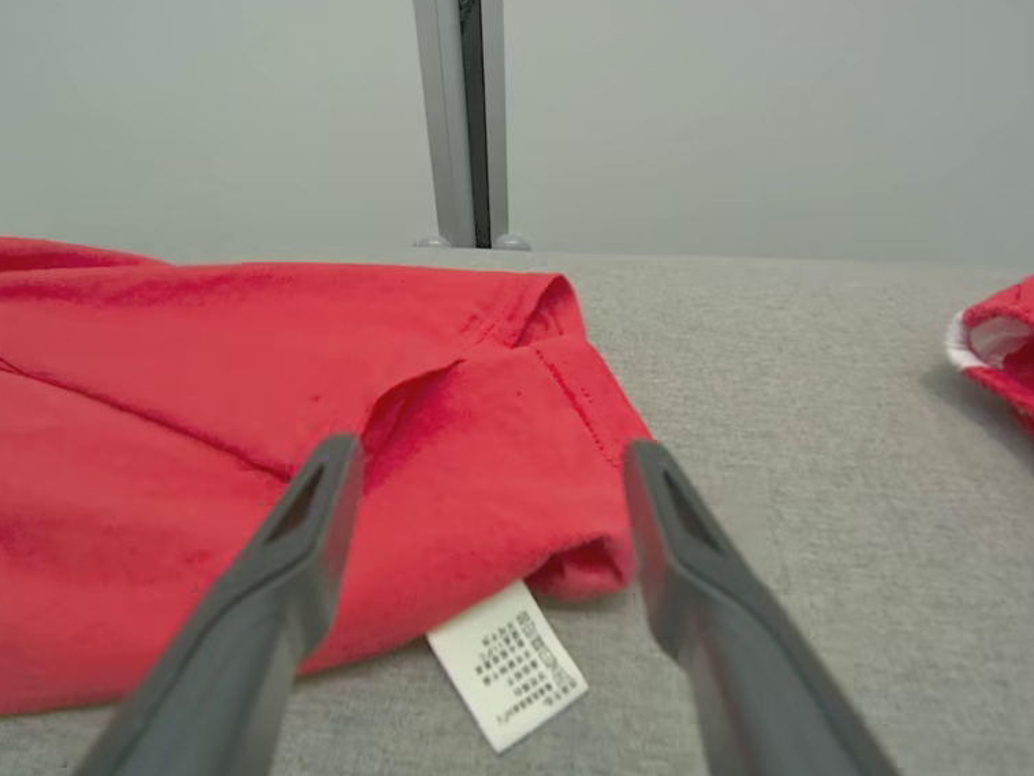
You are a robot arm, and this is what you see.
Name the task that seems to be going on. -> Handling or folding clothing
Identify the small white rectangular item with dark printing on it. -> It is a fabric tag, likely a garment's care label.
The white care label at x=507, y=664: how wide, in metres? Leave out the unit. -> 0.025
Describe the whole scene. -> A piece of red fabric with visible seams lies loosely on a grey textured surface, with a white printed tag sticking out from under it. Two grey gripper fingers reach in from the bottom, and part of another red item with a white edge shows at the right. Behind the surface is a plain pale backdrop with a grey metal post.
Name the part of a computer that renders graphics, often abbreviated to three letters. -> The GPU
